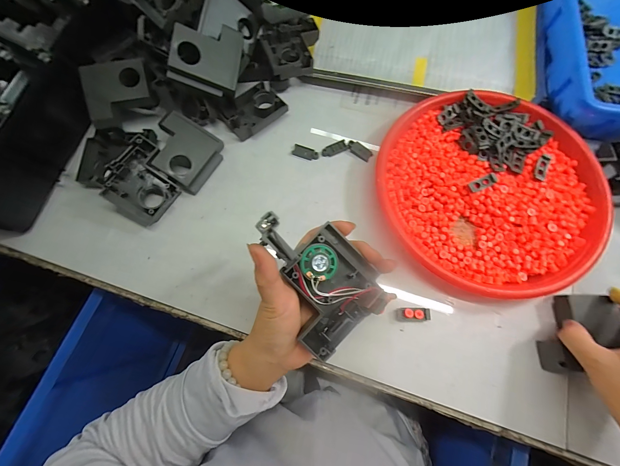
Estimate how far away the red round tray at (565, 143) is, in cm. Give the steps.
Endpoints: (376, 194), (611, 194)
True span ≈ 27.8 cm
Apparent span = 611 - 376 = 235 px
Focal length ≈ 270 px
Distance = focal length × true span / apparent span = 270 × 27.8 / 235 = 31.9 cm
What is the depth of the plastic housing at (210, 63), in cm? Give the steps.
Endpoints: (167, 59), (241, 59)
True span ≈ 8.7 cm
Apparent span = 241 - 167 = 74 px
Distance = focal length × true span / apparent span = 270 × 8.7 / 74 = 31.7 cm
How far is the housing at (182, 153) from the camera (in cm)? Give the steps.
Endpoints: (159, 122), (217, 166)
True span ≈ 9.1 cm
Apparent span = √((217 - 159)² + (166 - 122)²) = 73 px
Distance = focal length × true span / apparent span = 270 × 9.1 / 73 = 33.7 cm
